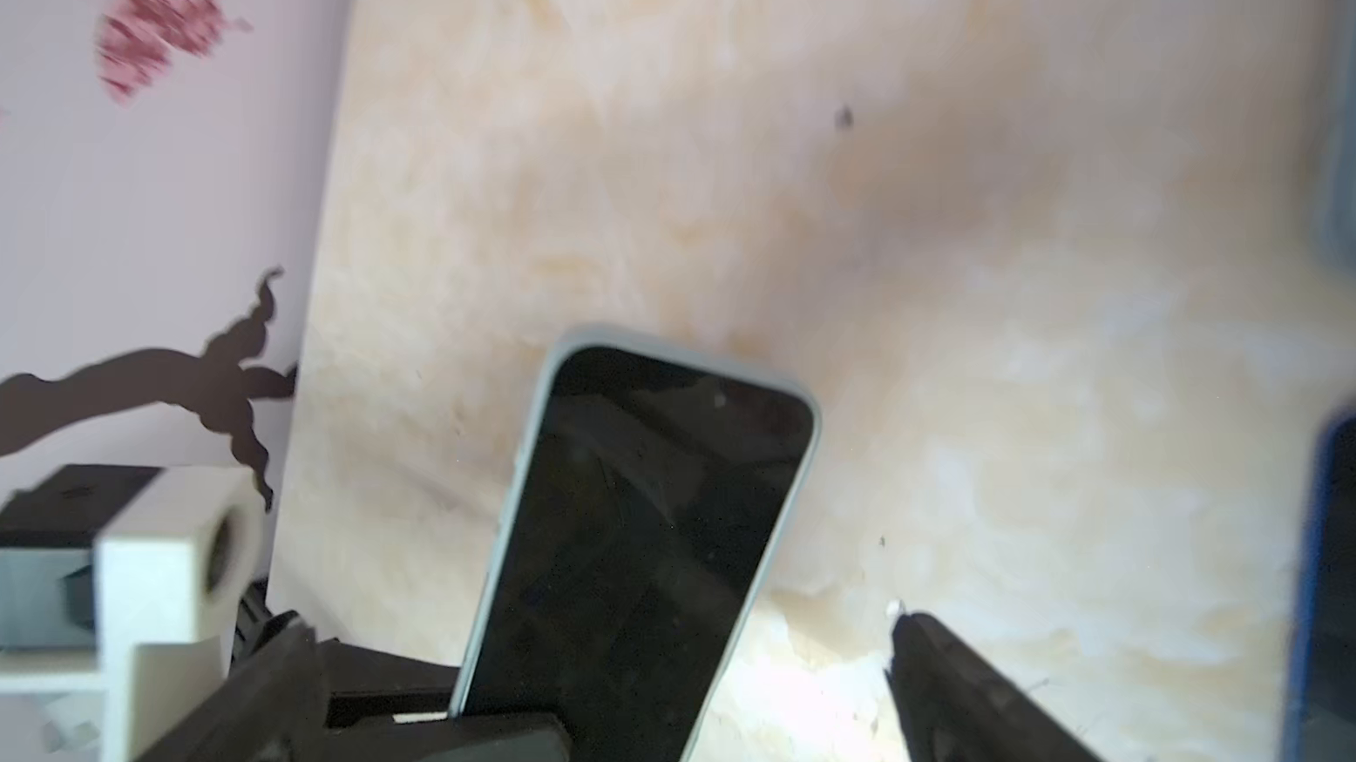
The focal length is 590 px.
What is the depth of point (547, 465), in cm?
14.4
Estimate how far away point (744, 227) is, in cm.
27.3
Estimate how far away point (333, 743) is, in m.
0.16
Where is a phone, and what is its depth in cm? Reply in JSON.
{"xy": [668, 445], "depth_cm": 14.6}
